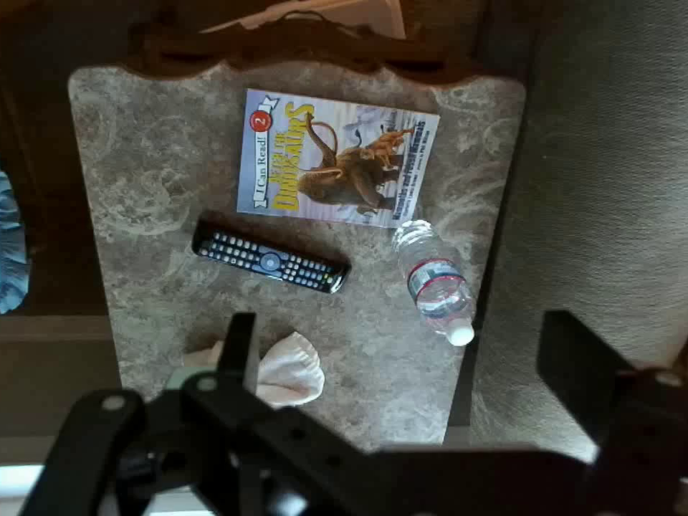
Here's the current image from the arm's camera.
Q1. Of the large round button and the white cloth, which sits deeper in the scene?
A1. white cloth

Q2. Give me the width of the magazine, please. (in cm) No need to be exact. Digits only.
A2. 15

Q3. Work out how long the magazine is. (in cm) No need to be exact. Digits only.
A3. 23

